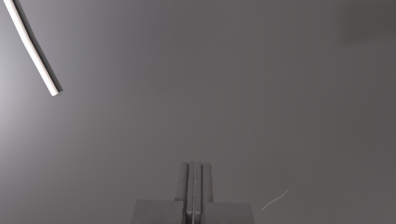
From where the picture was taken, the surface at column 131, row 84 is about 22.4 centimeters away.
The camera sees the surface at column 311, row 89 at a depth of 24.3 centimeters.
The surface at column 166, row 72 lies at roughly 22.5 centimeters from the camera.
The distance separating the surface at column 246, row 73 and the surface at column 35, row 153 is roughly 16.7 centimeters.
